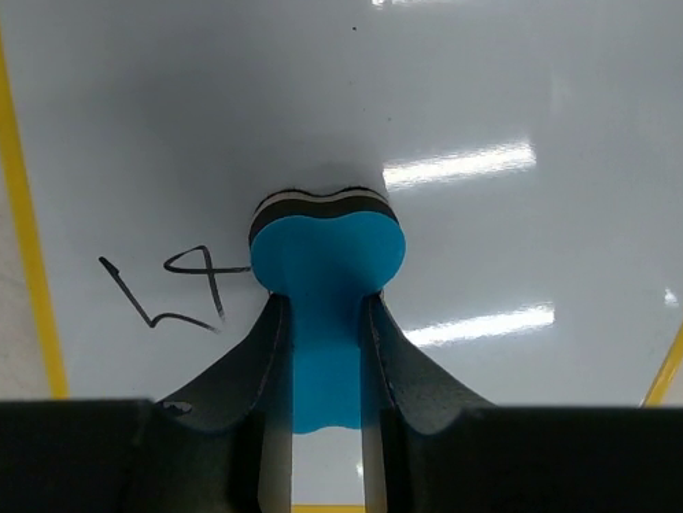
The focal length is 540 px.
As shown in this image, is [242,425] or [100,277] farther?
[100,277]

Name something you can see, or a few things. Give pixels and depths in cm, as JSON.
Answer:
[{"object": "eraser", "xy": [327, 255], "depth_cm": 13.2}]

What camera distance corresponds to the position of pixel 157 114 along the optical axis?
0.440 feet

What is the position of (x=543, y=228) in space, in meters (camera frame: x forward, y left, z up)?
(0.156, -0.059, 0.008)

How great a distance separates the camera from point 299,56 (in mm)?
129

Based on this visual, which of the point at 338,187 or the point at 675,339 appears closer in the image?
the point at 338,187

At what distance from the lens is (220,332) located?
169 millimetres

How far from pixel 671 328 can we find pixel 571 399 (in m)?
0.041

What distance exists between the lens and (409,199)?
149mm

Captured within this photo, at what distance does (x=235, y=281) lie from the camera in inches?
6.31

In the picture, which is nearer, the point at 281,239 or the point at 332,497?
the point at 281,239

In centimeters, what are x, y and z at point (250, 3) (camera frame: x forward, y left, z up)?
(12.2, 2.1, 5.8)

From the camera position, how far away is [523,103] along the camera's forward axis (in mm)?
137

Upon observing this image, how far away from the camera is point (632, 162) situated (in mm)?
147

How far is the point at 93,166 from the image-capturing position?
0.140 metres

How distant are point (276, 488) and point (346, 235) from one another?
6.8cm

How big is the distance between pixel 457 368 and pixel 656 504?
0.156 m

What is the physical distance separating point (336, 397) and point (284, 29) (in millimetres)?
95
